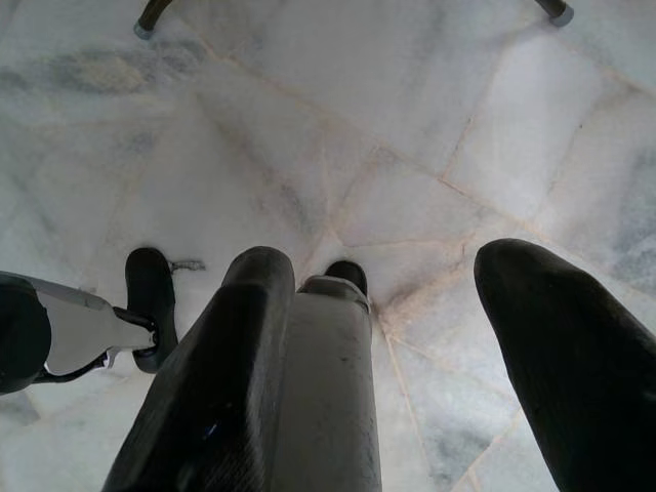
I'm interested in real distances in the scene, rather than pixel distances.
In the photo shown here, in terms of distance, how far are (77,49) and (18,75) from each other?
0.362 feet

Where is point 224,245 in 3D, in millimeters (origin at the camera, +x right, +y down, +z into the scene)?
(-160, 9, 650)

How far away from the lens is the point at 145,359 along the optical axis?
60.7 cm

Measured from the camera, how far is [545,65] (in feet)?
1.979

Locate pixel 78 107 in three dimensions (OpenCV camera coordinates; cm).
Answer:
(-40.7, -21.8, 67.5)

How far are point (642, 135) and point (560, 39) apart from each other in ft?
0.601

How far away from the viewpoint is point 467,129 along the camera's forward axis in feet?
2.013

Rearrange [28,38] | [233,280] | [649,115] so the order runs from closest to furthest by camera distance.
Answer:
[233,280] → [649,115] → [28,38]

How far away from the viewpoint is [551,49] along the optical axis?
0.602 meters

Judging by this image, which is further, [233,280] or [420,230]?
[420,230]

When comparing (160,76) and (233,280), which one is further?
(160,76)

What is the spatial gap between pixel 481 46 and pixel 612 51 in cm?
18.6

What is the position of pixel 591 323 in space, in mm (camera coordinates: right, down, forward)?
(42, 13, 64)

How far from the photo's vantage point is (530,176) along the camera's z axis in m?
0.606

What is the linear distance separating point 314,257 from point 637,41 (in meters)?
0.562

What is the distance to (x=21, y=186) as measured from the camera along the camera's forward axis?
2.247 ft

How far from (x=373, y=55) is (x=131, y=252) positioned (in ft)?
1.607

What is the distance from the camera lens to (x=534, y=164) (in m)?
0.606

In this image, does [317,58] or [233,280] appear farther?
[317,58]

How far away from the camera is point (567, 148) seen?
60.2 centimetres

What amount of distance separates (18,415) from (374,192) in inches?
27.19

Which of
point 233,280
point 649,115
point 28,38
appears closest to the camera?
point 233,280

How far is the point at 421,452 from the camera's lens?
624mm
